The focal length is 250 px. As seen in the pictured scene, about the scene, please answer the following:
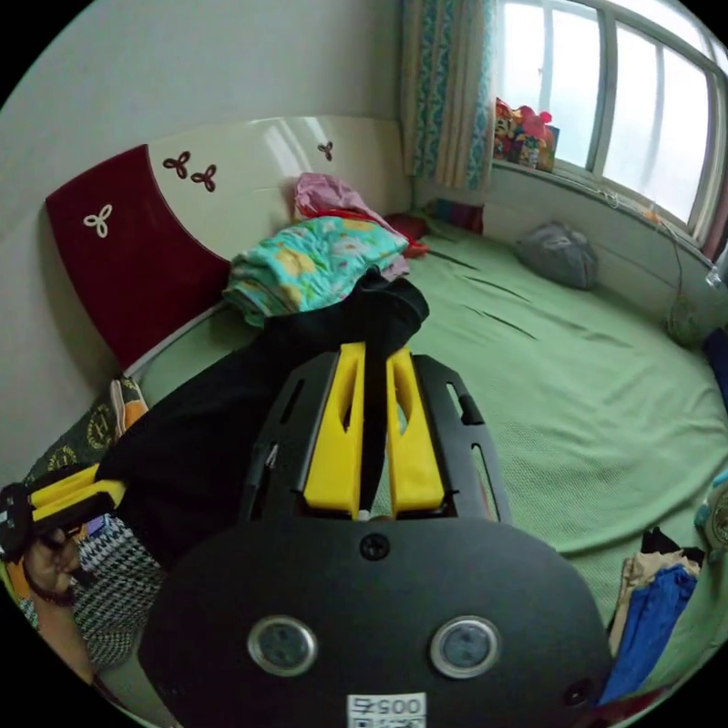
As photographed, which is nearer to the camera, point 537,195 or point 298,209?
point 298,209

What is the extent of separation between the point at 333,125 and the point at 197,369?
1056mm

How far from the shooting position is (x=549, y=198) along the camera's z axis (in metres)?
0.886

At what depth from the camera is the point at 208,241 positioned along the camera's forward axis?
2.131 ft

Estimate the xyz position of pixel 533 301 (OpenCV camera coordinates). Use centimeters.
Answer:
(65.6, -24.2, 83.2)

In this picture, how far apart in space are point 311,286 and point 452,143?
1.107 m

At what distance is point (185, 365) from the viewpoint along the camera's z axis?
624 millimetres

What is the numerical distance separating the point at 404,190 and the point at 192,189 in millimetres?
1148

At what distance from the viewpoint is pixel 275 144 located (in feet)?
2.150

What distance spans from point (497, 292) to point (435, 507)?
98.9 centimetres

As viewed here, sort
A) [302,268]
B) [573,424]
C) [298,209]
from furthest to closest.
1. [298,209]
2. [302,268]
3. [573,424]

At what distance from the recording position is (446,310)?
789 mm

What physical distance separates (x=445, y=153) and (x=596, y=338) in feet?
3.727

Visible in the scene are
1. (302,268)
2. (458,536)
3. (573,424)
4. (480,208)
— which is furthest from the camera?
(480,208)

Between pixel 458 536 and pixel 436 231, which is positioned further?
pixel 436 231

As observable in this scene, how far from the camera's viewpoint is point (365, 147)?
94.7 cm

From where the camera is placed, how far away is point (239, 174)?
62.3 cm

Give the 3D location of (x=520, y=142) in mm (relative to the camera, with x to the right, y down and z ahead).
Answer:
(797, -1157, 853)

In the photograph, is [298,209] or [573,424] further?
[298,209]

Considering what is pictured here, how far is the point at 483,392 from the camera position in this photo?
1.859 feet

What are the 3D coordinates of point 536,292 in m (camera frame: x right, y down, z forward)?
(0.706, -0.290, 0.873)

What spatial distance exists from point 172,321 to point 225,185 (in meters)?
0.445

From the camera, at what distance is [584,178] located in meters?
0.801
